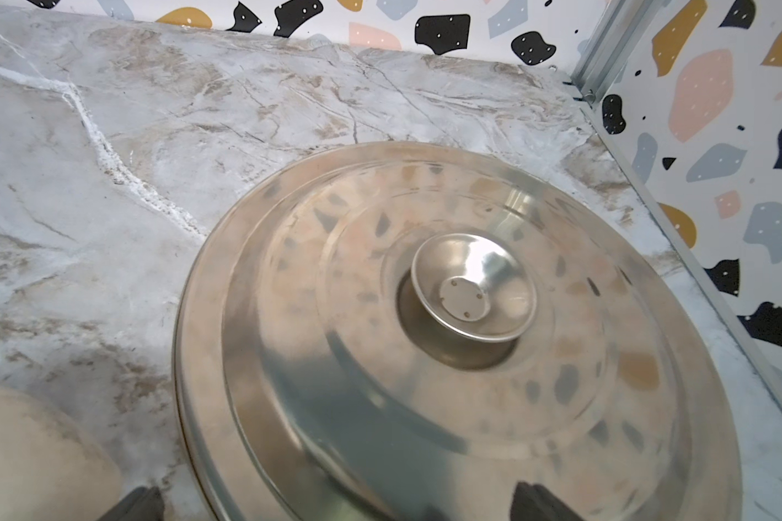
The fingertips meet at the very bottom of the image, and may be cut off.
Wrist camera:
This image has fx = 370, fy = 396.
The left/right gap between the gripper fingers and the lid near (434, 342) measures 1.5 in right.
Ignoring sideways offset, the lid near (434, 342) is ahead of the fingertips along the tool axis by 2.7 in.
